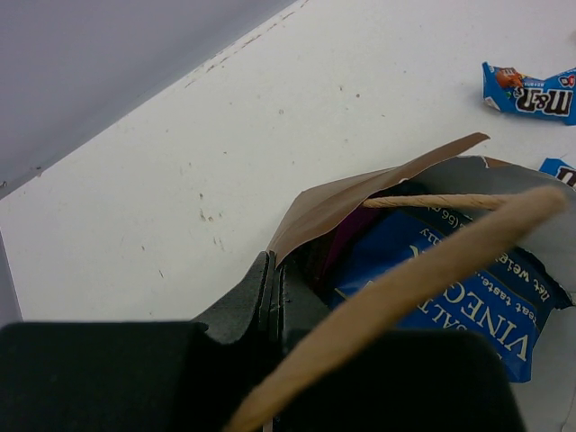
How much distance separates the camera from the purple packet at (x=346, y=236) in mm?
207
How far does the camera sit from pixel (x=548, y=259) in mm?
225
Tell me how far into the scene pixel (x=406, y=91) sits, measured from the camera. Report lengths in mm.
467
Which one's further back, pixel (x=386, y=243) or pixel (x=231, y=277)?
pixel (x=231, y=277)
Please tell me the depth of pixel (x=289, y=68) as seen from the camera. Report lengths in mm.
519
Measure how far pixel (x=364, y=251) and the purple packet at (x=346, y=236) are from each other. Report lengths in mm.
14
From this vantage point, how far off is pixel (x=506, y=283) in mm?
208
